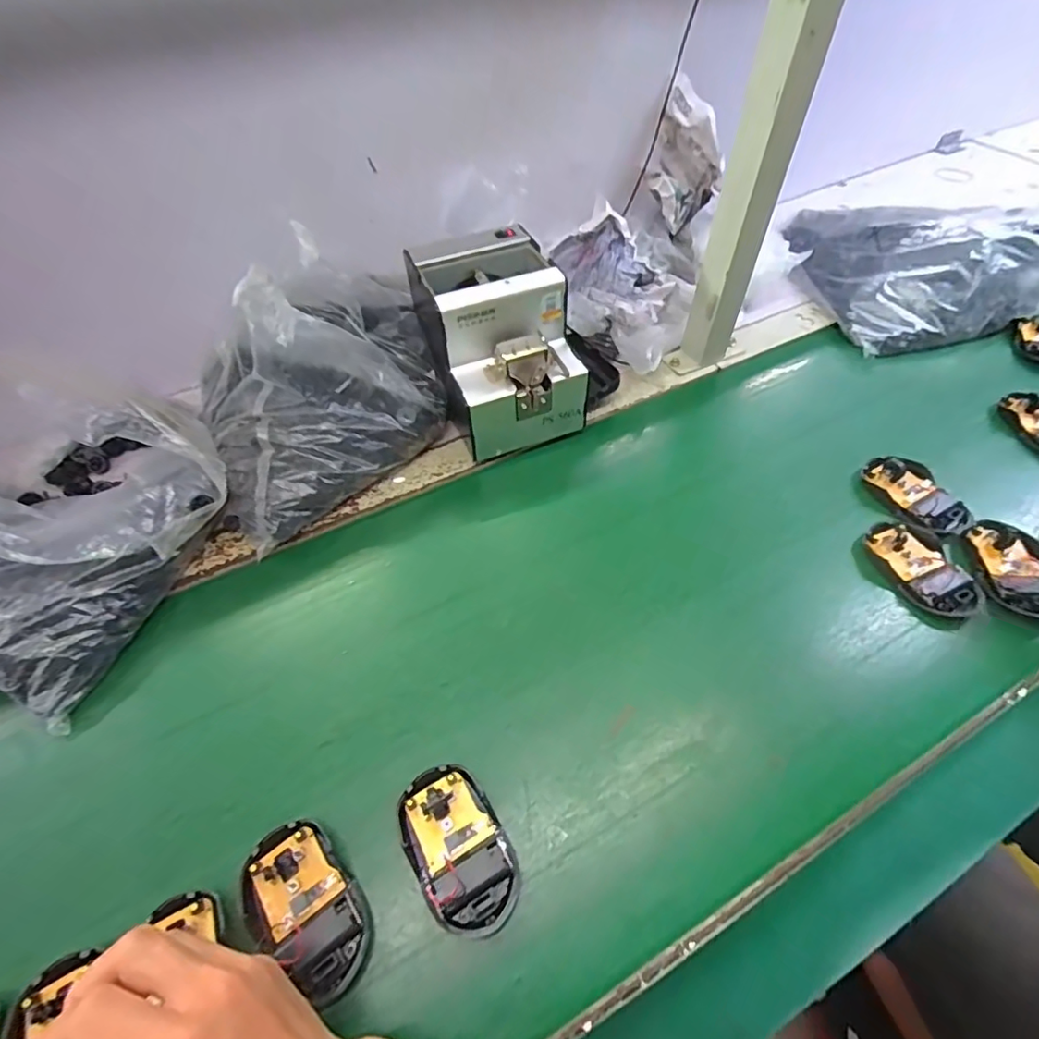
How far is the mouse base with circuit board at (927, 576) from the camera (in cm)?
45.6
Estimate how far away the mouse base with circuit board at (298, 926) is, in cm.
32.9
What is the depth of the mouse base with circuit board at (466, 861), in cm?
34.6
